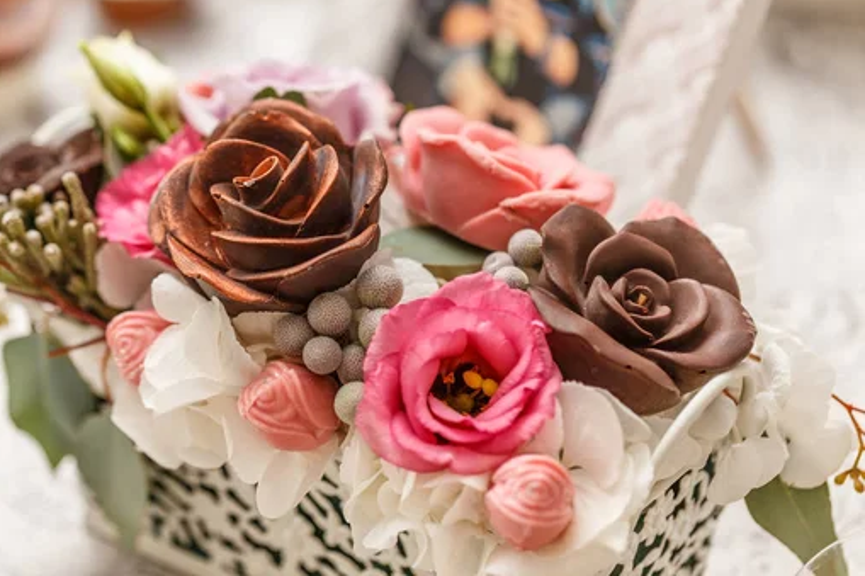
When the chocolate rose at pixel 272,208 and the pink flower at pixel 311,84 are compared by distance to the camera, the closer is the chocolate rose.
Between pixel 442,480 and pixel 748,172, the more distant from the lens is pixel 748,172.
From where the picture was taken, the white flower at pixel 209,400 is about 42.1cm away.
